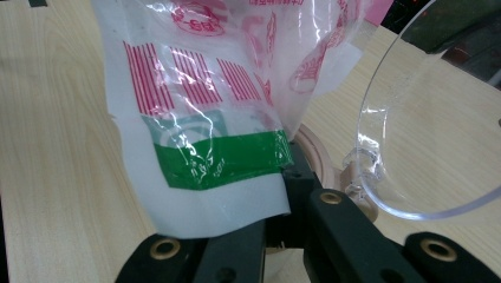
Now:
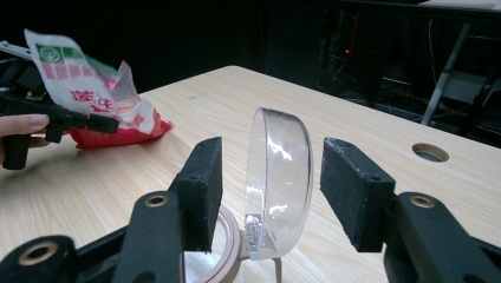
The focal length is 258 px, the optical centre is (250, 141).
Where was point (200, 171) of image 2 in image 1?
on the gripper
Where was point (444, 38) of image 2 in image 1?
out of view
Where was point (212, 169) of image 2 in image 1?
on the gripper
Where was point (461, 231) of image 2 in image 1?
on the gripper
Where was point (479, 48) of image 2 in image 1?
out of view
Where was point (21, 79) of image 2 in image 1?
out of view
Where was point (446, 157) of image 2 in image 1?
out of view
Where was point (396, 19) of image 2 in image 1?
out of view
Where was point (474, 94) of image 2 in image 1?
out of view
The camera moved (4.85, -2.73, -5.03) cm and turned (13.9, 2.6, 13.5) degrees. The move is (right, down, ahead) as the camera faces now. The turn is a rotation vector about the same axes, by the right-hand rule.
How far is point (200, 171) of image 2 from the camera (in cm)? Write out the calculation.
Match in image 1: it moves with the camera, so can't triangulate
Estimated depth ≈ 7.5 cm
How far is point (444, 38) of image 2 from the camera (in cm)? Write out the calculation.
Match in image 1: out of view, so can't triangulate
Estimated depth ≈ 148.2 cm
